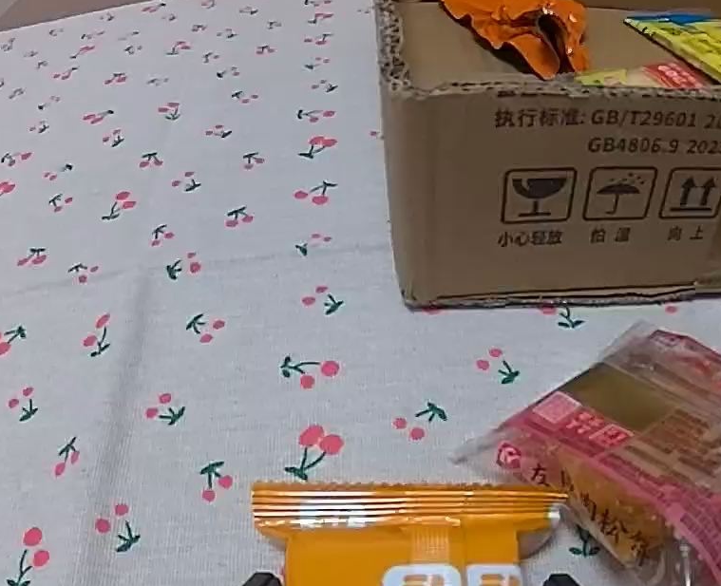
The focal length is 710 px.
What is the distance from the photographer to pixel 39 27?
1.507 ft

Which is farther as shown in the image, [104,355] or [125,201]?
[125,201]

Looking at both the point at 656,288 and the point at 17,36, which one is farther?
the point at 17,36

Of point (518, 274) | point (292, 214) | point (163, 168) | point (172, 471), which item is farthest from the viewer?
point (163, 168)

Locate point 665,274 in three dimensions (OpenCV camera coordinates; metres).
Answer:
(0.098, -0.008, 0.215)

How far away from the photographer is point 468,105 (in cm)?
17.1

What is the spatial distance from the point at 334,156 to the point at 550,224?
0.118 metres

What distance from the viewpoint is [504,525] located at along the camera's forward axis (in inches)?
5.37

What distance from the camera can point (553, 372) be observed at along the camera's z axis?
20.3 centimetres

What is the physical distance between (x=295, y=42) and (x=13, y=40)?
0.751 feet

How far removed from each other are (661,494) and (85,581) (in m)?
0.141

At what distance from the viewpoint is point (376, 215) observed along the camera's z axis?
0.260 m

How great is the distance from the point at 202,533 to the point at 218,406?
0.133ft

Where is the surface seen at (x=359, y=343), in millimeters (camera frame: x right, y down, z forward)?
(0, 15, 215)

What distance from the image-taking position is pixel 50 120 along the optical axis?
0.344 m

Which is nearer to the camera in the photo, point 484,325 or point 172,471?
point 172,471

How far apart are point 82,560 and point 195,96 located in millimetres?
240

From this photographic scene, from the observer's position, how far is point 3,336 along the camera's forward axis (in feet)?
0.754

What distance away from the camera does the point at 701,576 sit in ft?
0.381

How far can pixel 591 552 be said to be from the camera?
0.161 metres

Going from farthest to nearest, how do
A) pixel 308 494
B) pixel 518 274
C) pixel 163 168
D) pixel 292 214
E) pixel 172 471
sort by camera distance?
1. pixel 163 168
2. pixel 292 214
3. pixel 518 274
4. pixel 172 471
5. pixel 308 494

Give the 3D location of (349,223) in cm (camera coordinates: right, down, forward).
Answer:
(-0.4, -2.5, 25.7)

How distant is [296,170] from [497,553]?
7.54 inches
